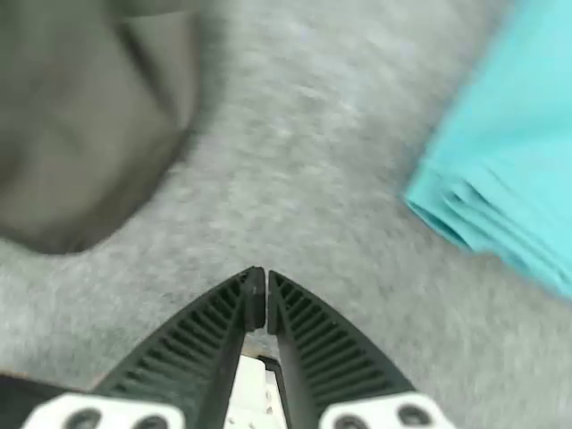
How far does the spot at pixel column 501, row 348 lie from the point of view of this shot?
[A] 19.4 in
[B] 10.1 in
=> [B] 10.1 in
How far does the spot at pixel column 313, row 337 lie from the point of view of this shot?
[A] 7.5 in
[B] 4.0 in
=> [B] 4.0 in
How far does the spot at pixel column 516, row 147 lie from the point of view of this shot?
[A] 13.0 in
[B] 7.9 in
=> [B] 7.9 in
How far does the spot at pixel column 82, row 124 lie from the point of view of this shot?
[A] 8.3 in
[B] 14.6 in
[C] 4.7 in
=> [A] 8.3 in
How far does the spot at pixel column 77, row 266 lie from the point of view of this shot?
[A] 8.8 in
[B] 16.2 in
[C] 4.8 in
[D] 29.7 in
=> [A] 8.8 in
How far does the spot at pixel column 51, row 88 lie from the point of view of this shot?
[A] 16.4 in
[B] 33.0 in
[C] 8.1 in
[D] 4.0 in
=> [C] 8.1 in
